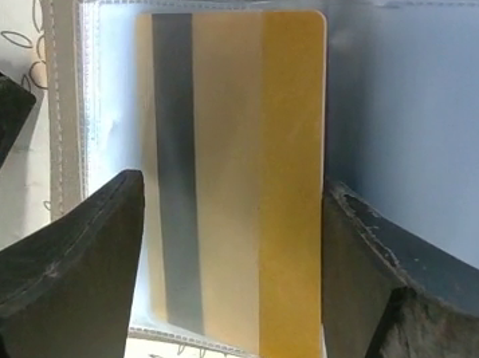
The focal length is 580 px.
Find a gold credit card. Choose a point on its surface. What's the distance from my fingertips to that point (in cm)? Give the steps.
Where the fingertips would meet: at (225, 186), depth ≈ 14.9 cm
Gold credit card: at (228, 65), depth ≈ 13.4 cm
Forward = object depth − fingertip depth = 13.4 − 14.9 = -1.5 cm
Right of the fingertips ≈ 0.1 cm
Down from the fingertips ≈ -3.0 cm
Total distance = √(forward² + right² + down²) = √((-1.5)² + 0.1² + (-3.0)²) = 3.4 cm
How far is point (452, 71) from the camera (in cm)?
13.4
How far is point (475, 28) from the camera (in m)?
0.132
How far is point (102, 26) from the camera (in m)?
0.158
